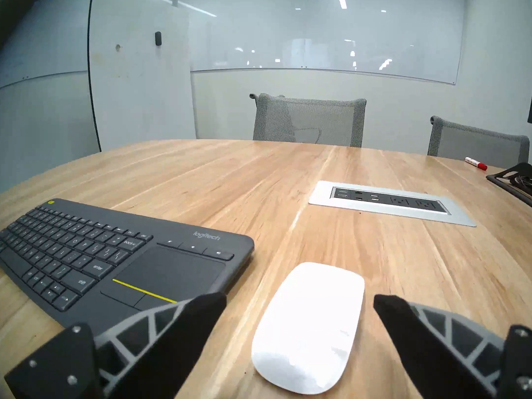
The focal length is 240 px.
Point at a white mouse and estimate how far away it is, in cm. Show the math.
Pixel: (303, 338)
Edges: (264, 313), (353, 341)
Span in pixels = √((353 - 264)² + (341 - 313)²) = 93 px
Physical span ≈ 5.7 cm
Depth = focal length · physical span / span in pixels = 240 · 5.7 / 93 = 14.7 cm
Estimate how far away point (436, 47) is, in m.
1.89
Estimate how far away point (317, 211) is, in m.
0.33
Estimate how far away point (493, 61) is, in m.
1.77
